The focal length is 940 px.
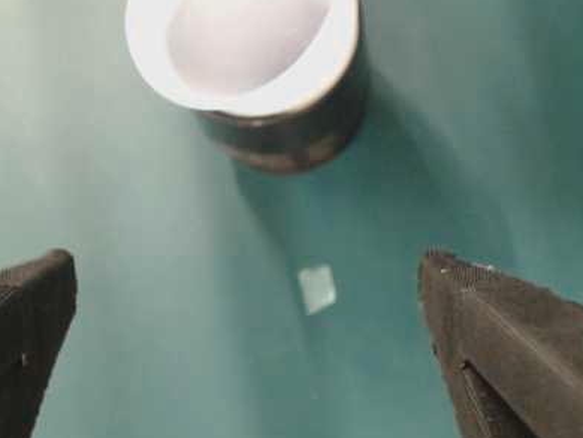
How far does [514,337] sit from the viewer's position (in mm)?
83

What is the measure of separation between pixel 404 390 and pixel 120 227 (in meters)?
0.135

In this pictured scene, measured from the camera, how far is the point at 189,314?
37.2 centimetres

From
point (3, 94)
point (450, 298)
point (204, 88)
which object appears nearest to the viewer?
point (450, 298)

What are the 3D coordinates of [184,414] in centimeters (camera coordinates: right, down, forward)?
(-4.1, 7.6, 36.0)

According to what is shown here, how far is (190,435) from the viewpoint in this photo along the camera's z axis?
14.05 inches

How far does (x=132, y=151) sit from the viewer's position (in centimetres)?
40.0

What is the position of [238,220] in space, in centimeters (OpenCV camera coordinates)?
(-2.2, 0.1, 38.2)

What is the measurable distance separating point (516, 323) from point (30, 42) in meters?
0.379

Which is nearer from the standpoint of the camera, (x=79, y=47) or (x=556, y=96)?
(x=556, y=96)

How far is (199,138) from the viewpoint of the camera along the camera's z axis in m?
0.397

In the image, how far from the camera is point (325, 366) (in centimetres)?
35.7

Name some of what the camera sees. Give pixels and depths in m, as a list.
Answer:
- black red handle cup holder [299, 127]: 0.337 m

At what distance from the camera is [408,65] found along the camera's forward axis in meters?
0.391

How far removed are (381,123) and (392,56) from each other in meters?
0.031

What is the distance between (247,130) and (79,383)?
0.413 feet

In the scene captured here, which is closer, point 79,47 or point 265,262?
point 265,262

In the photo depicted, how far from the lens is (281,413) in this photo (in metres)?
0.354
